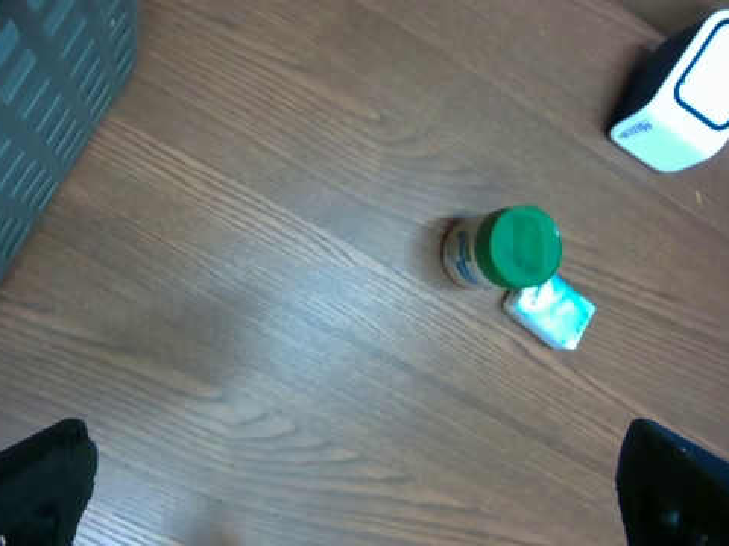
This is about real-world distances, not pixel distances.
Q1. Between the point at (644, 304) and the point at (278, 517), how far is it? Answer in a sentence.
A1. Between the point at (278, 517) and the point at (644, 304), the distance is 42.1 cm.

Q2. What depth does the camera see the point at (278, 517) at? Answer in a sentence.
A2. The point at (278, 517) appears at a camera distance of 40.9 cm.

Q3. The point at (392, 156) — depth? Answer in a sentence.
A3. The scene depth at the point at (392, 156) is 45.5 cm.

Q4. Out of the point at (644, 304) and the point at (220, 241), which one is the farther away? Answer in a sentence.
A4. In terms of distance to the camera, between the point at (644, 304) and the point at (220, 241) the larger belongs to the point at (644, 304).

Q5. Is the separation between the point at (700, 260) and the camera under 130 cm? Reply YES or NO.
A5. YES

